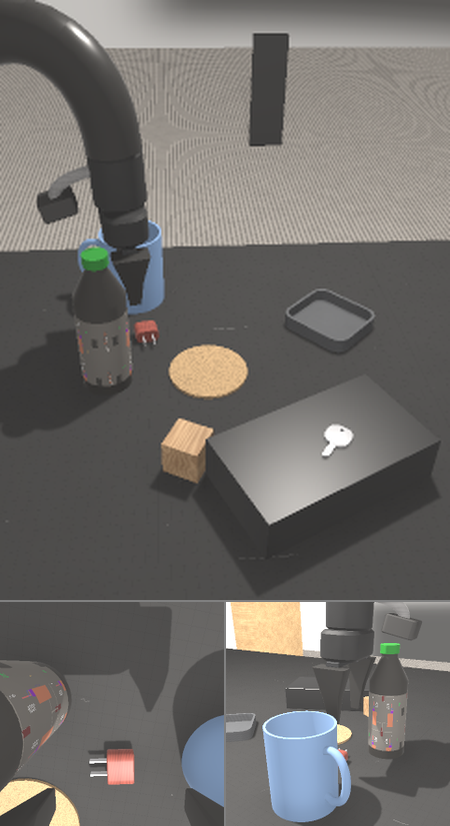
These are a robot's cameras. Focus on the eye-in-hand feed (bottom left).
| camera depth of the charger at pixel column 117, row 766 | 196 millimeters. |
| camera depth of point column 66, row 699 | 184 millimeters. |
| camera depth of point column 151, row 762 | 216 millimeters. |
| camera depth of point column 110, row 752 | 200 millimeters. |
| camera depth of point column 99, row 667 | 198 millimeters. |
| camera depth of point column 166, row 763 | 216 millimeters. |
| distance camera to point column 57, row 720 | 159 millimeters. |
